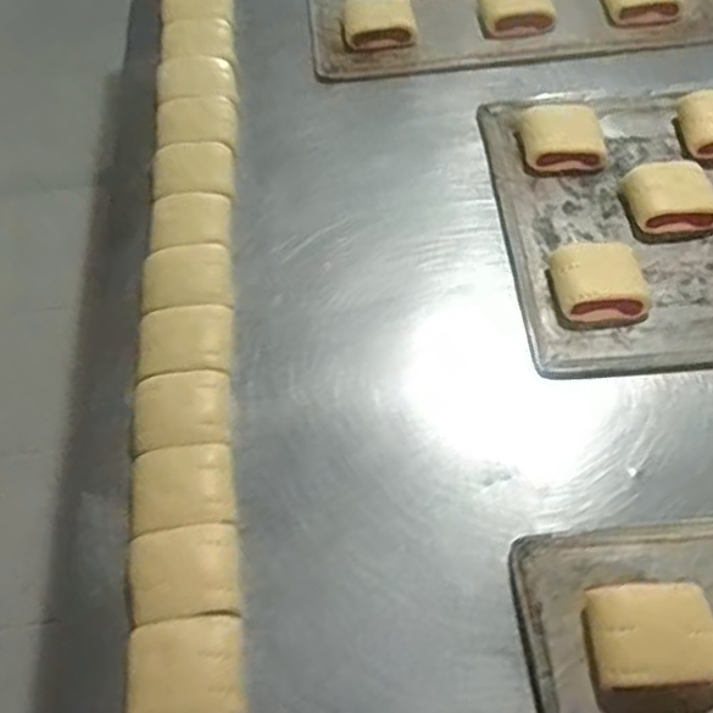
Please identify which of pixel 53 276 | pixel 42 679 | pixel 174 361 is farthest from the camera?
pixel 53 276

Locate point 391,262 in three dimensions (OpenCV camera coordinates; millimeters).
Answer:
(32, -84, 718)

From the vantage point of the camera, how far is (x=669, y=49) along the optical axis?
850 millimetres

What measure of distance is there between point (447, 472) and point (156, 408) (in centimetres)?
22.8

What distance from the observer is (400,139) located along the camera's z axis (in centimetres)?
81.1

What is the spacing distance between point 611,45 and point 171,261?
1.738 feet

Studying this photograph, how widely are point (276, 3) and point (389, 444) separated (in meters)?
0.577

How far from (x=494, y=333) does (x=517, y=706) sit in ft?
0.941

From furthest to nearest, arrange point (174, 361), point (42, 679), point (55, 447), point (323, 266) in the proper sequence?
1. point (55, 447)
2. point (42, 679)
3. point (323, 266)
4. point (174, 361)

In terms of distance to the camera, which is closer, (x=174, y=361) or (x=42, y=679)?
(x=174, y=361)

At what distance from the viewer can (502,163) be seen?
0.784m

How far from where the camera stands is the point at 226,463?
1.999 feet

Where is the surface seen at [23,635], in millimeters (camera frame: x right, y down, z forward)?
(-541, 454, 1309)

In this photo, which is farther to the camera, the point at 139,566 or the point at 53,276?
the point at 53,276

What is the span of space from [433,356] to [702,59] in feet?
1.528

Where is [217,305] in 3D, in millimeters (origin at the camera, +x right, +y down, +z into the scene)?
(-117, -43, 680)

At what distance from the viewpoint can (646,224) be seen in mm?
724

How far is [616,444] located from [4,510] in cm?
116.1

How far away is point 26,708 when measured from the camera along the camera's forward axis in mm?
1266

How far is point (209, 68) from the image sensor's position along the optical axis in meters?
0.841

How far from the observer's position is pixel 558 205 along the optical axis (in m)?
0.747

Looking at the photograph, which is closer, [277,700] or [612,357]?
[277,700]

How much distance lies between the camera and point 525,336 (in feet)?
2.182
